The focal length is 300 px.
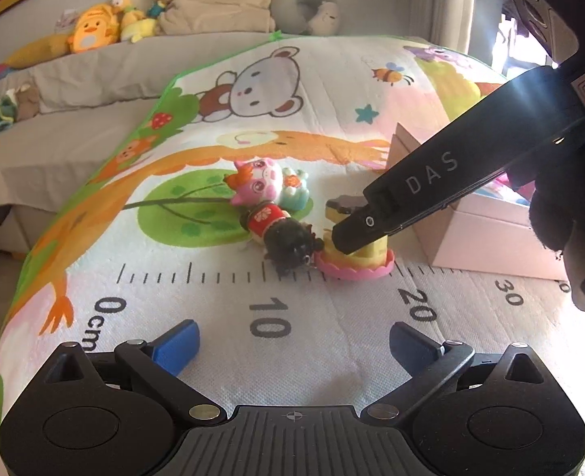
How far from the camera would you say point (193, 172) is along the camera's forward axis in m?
0.325

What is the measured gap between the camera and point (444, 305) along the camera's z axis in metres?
0.193

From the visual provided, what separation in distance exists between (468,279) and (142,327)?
24.2 cm

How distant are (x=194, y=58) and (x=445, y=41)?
0.912 meters

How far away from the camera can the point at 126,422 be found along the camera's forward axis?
0.165 ft

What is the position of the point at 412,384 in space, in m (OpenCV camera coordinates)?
(0.032, 0.038, 0.068)

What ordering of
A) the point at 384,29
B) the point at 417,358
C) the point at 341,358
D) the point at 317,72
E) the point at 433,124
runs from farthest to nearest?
the point at 384,29, the point at 317,72, the point at 433,124, the point at 341,358, the point at 417,358

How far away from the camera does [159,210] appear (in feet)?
0.843

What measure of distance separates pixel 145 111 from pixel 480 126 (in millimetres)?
1014

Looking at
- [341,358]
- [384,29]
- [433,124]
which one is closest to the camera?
[341,358]

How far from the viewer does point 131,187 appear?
0.308m

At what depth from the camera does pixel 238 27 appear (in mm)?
969

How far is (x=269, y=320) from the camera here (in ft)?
0.563

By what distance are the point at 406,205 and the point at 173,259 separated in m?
0.167

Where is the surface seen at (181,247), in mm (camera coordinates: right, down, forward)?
(-84, 6, 218)

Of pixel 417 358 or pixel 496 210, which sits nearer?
pixel 417 358

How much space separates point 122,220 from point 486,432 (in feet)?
0.933

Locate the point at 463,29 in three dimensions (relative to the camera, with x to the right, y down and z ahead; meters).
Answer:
(0.534, -0.664, 0.667)

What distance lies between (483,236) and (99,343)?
0.273m

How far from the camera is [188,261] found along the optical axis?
20.5 cm

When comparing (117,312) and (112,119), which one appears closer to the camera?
(117,312)

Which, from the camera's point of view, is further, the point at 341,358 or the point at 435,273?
the point at 435,273

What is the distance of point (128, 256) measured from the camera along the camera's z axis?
0.204 m
